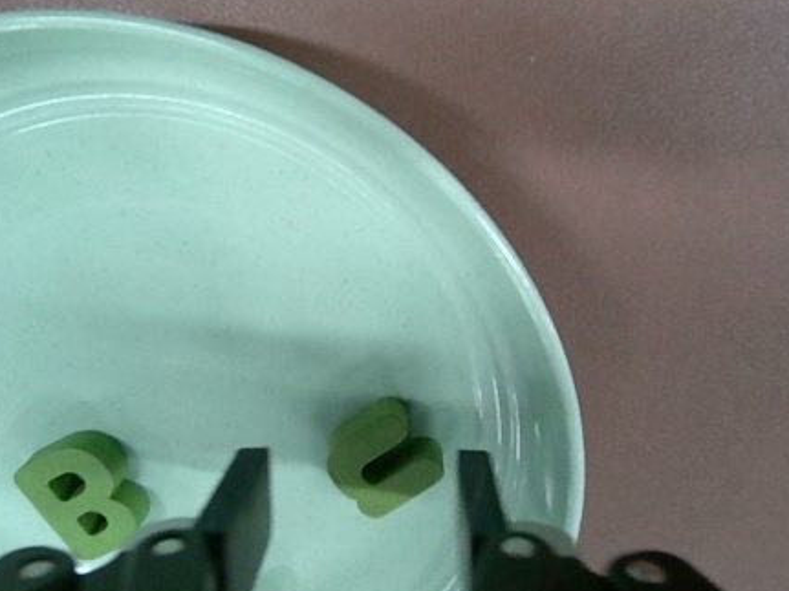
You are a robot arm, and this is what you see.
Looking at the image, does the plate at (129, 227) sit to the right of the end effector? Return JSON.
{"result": false}
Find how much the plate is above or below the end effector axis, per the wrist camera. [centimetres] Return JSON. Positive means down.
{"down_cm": -6.6}
